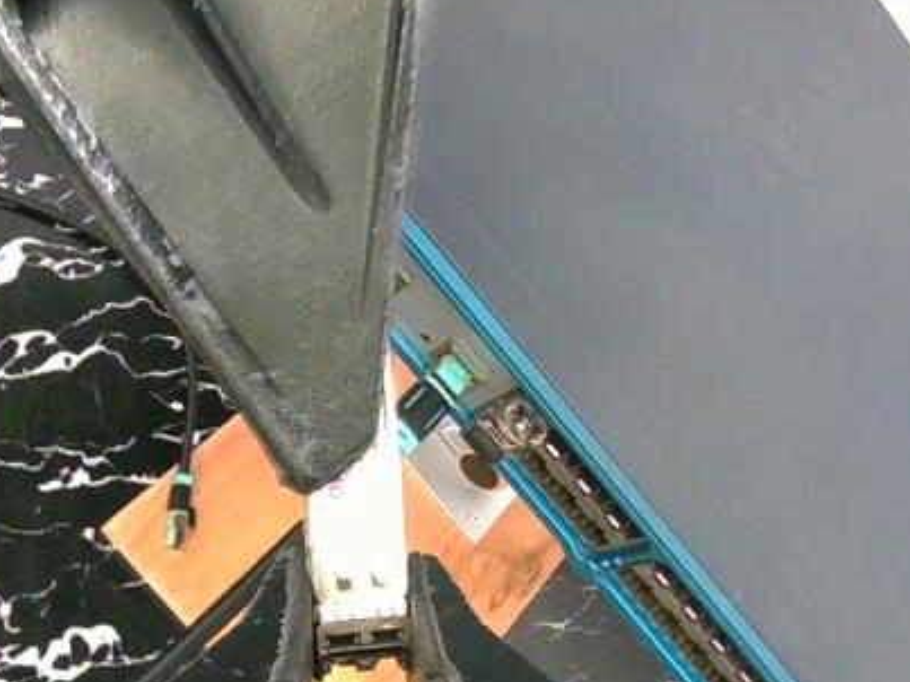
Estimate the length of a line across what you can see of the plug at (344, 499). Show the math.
True span ≈ 1.4 cm
Endpoints: (307, 502), (402, 495)
Span in pixels = √((402 − 307)² + (502 − 495)²) = 95 px
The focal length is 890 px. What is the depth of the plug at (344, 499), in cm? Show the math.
Distance from the camera = focal length × true span ÷ span in pixels = 890 × 1.4 ÷ 95 = 13.1 cm
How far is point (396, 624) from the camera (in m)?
0.128
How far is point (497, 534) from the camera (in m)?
0.594
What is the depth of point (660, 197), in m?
0.281
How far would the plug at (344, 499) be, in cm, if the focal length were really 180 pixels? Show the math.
Distance from the camera = focal length × true span ÷ span in pixels = 180 × 1.4 ÷ 95 = 2.7 cm
